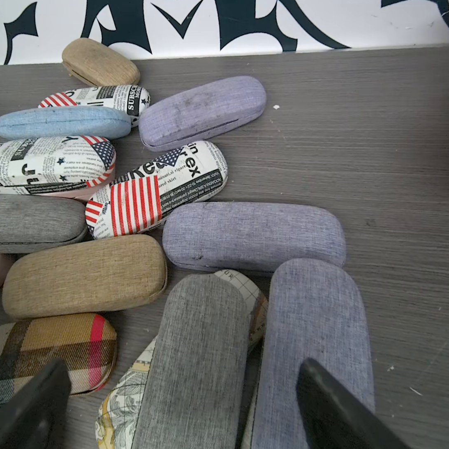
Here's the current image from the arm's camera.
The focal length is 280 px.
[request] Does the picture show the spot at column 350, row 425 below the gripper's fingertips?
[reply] yes
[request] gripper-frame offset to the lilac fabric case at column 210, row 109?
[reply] right by 2.5 cm, then up by 4.6 cm, then forward by 27.3 cm
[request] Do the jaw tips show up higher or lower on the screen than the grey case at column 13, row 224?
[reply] lower
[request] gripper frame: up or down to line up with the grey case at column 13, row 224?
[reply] down
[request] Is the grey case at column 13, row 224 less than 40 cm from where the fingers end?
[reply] yes
